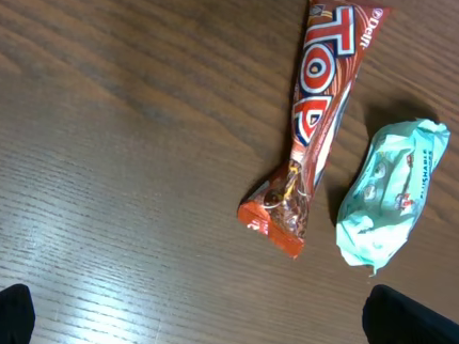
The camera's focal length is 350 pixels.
### distance from fingertips to the teal packet in cm? No need to be exact. Format: JSON
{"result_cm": 20}

### Estimate how far the snack bag at (346,19) sits to the left or right of the gripper tips. (Unit: cm) No need to be exact. Format: JSON Positive means right.
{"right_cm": 9}

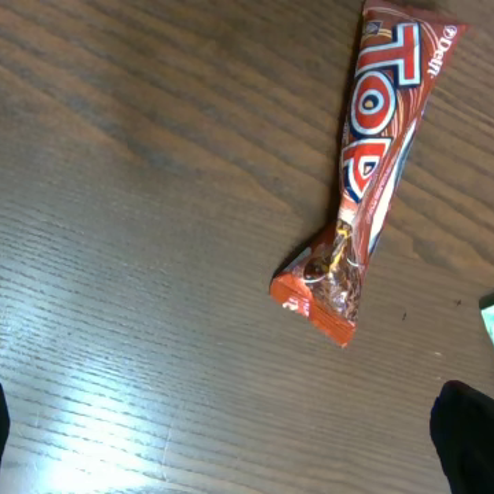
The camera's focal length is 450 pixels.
### distance from fingertips to the snack bag at (409,39) in cm? No need to be exact. Format: JSON
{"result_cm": 20}

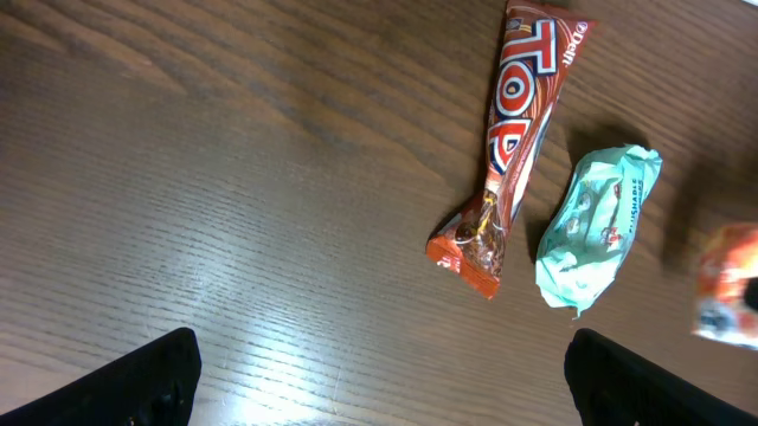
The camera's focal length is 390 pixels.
### distance from fingertips to the teal packet in cm? No need to be exact. Format: JSON
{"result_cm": 20}

